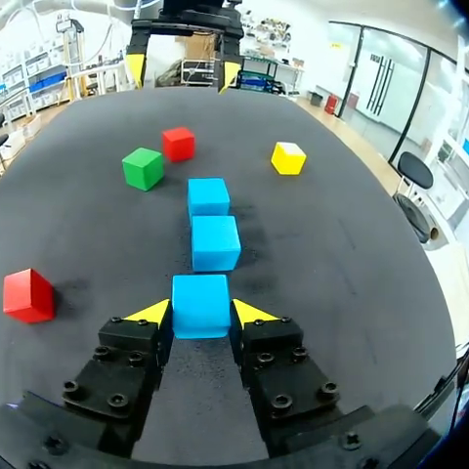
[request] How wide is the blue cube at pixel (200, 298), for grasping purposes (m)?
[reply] 0.028 m.
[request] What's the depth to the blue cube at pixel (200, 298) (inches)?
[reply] 3.8 in.
